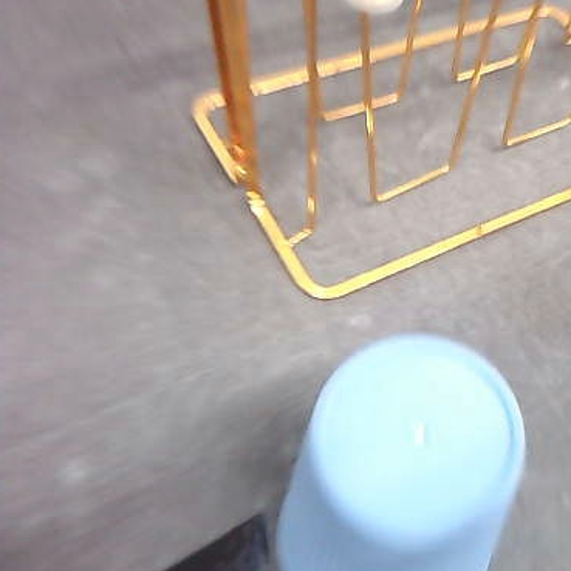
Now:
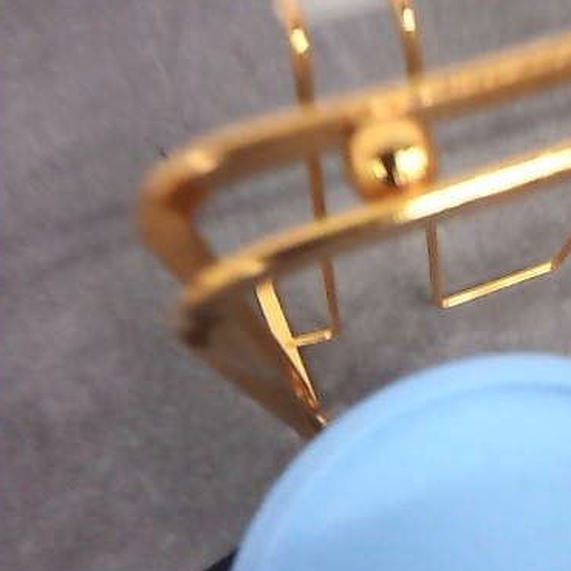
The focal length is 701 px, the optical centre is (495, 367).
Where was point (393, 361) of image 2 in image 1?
[294, 156]
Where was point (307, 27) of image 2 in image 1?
out of view
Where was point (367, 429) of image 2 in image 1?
moved
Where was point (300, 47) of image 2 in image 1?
out of view
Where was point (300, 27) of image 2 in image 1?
out of view
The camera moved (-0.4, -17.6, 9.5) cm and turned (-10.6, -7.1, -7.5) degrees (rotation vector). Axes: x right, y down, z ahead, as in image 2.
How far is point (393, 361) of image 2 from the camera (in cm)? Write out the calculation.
Match in image 1: (294, 156)
Lens distortion: small
Corrected for the turn = (294, 156) rotated by (10.6, 7.1, 7.5) degrees = (412, -8)
Parallax in y = -8 - 361 = -369 px
Pixels from centre = -8 - 367 = -375 px
Depth = (focal length × move down - pixels from centre × move ahead) / parallax = (701 × (-17.6) - (-375) × 9.5) / (-369) = (-12337.6 - (-3562.5)) / (-369) = -8775.1 / (-369) = 23.8 cm
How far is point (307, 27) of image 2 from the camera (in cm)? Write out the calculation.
Match in image 1: out of view, so can't triangulate
Estimated depth ≈ 26.8 cm
